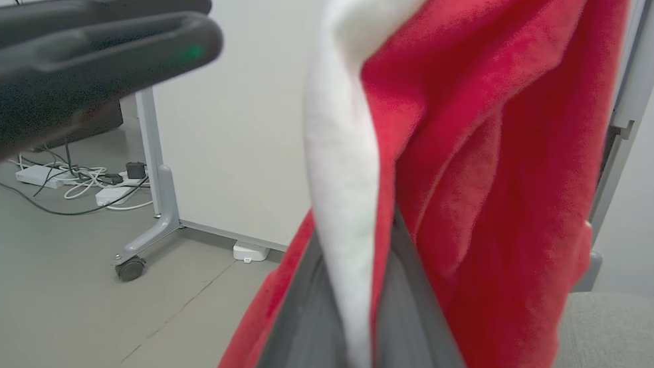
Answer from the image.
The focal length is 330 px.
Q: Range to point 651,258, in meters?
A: 0.546 meters.
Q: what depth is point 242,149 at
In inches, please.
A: The camera is 31.9 inches from point 242,149.
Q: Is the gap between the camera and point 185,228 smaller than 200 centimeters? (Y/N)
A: Y.
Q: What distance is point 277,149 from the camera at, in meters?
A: Roughly 0.771 meters from the viewpoint.
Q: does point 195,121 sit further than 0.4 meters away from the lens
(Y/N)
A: Y.
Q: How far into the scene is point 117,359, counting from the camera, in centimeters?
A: The camera is 68.2 centimeters from point 117,359.
